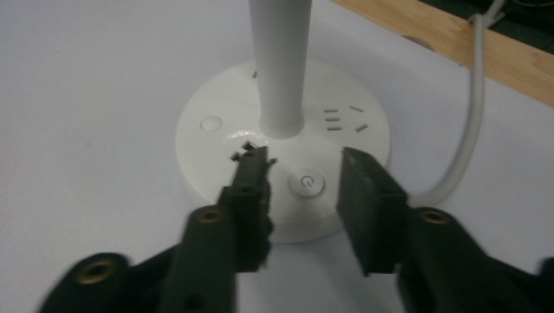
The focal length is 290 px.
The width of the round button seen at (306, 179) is 16 mm.
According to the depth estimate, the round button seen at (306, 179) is 134 mm from the camera.
